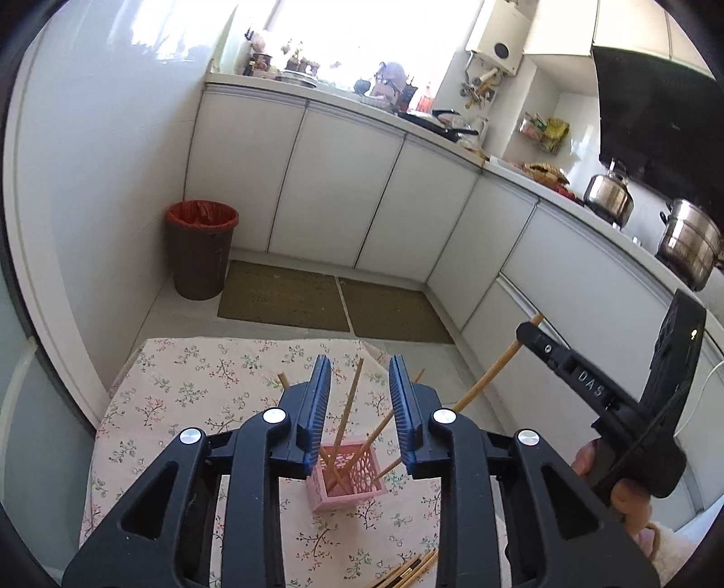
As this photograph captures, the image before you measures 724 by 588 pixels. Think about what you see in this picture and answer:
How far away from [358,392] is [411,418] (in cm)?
45.0

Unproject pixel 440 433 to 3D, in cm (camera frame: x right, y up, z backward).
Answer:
(2.3, -4.1, -7.3)

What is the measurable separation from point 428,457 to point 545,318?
0.901 metres

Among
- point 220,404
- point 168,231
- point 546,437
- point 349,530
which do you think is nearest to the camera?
point 349,530

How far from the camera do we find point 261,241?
3.655 feet

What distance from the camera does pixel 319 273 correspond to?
4.290 feet

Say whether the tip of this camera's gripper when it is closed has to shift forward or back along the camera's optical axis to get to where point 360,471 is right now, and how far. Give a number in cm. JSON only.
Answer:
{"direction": "forward", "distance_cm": 18.1}

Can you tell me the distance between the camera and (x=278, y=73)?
1.039 metres

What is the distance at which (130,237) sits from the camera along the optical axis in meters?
0.535

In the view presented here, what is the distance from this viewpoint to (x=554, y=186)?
3.456 ft

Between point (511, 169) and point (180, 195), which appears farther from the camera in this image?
point (511, 169)

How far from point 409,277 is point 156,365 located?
3.991 feet

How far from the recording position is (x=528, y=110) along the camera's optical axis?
1.148 meters

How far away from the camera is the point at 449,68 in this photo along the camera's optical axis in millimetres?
1212

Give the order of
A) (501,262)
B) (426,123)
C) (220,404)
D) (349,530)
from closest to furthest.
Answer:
(349,530)
(220,404)
(501,262)
(426,123)

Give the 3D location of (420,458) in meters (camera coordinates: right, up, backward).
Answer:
(0.016, -0.044, -0.065)

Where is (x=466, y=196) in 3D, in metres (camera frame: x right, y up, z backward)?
(0.487, 0.459, -1.181)

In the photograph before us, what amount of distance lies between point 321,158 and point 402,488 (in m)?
1.042

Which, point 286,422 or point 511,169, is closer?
point 286,422

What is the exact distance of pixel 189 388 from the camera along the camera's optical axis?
375 millimetres

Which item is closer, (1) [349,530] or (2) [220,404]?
(1) [349,530]

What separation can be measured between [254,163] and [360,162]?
0.408m

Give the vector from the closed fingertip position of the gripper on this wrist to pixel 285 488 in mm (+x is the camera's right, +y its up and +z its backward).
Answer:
(-107, -235, -181)

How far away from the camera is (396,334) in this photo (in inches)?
44.92

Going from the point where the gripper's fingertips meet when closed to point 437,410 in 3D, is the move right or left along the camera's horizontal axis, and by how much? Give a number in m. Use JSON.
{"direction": "right", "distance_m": 0.024}

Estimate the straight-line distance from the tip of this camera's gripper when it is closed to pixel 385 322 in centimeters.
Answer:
105.6

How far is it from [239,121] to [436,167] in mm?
814
